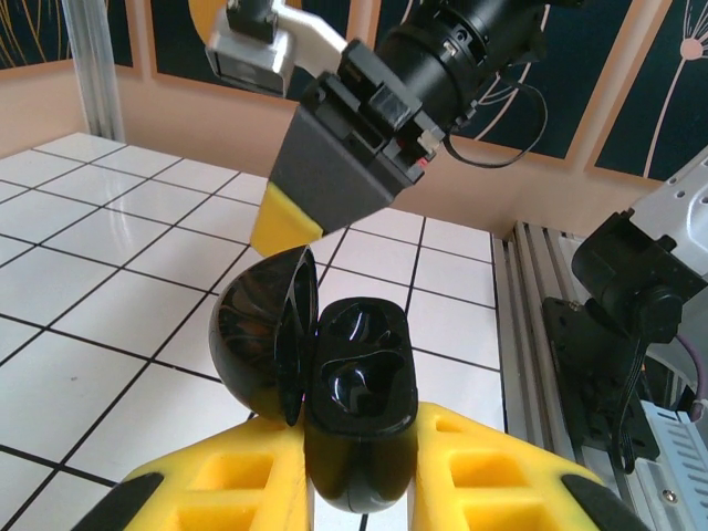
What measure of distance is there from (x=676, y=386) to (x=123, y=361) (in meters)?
0.525

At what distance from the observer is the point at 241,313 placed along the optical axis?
0.248ft

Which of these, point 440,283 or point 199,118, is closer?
point 440,283

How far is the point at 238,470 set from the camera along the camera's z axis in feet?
0.223

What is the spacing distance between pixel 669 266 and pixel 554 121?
1.185 feet

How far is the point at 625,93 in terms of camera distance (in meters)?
0.580

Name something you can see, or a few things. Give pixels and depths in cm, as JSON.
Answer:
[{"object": "black charging case", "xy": [356, 405], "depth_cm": 7.8}]

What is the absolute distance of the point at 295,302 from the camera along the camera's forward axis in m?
0.089

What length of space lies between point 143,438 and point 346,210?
0.234 m

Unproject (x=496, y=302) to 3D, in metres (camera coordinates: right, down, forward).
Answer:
(0.170, 0.041, 0.514)

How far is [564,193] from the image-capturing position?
2.183 feet

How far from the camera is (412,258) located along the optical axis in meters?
0.561

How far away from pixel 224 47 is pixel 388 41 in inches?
3.33

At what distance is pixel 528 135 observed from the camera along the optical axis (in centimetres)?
63.6

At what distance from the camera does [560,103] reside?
23.79 inches

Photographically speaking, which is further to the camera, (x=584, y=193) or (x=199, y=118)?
(x=199, y=118)

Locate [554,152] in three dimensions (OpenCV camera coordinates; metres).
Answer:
(0.298, -0.170, 0.639)

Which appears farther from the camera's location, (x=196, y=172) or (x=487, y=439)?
(x=196, y=172)
